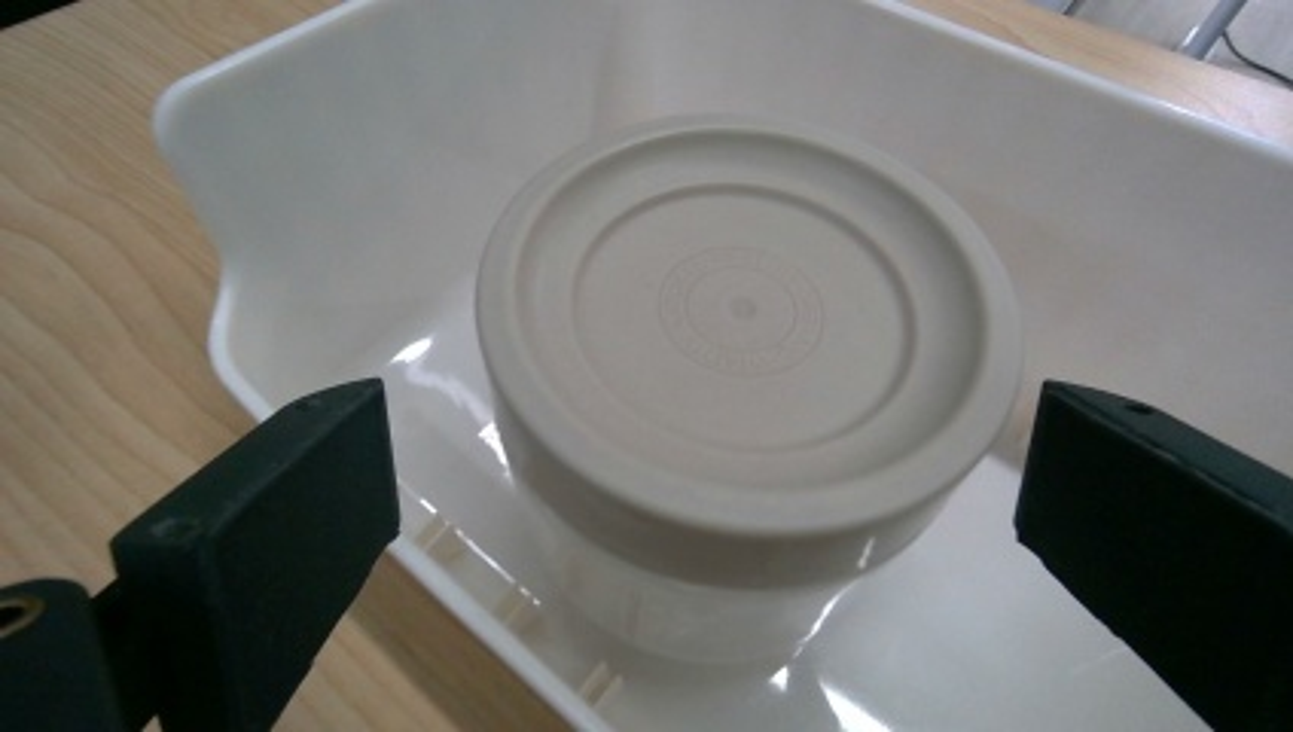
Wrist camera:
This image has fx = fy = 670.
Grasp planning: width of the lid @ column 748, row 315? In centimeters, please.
It's about 7.4cm across.
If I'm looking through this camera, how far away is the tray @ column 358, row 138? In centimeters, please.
It's 15.2cm away.
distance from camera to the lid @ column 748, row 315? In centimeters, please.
It's 9.7cm away.
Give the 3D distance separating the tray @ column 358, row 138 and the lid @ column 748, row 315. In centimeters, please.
roughly 10.8cm
